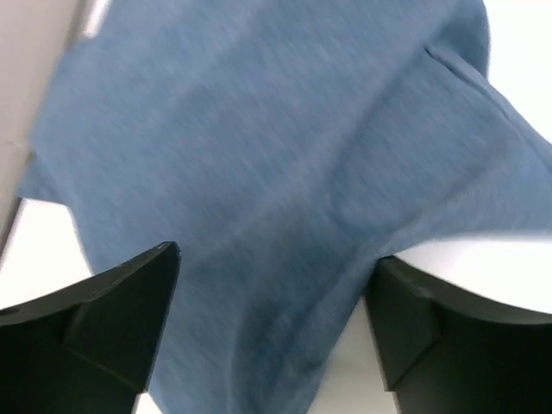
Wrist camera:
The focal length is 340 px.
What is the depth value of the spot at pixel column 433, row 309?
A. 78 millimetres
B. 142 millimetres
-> A
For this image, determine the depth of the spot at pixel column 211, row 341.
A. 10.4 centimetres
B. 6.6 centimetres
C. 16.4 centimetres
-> C
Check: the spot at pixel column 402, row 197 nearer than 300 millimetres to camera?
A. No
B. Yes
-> B
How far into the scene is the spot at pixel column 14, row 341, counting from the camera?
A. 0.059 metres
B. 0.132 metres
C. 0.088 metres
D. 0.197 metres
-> A
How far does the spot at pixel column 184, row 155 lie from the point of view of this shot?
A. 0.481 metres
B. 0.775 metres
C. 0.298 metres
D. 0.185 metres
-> D
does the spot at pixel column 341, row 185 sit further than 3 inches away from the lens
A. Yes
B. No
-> A
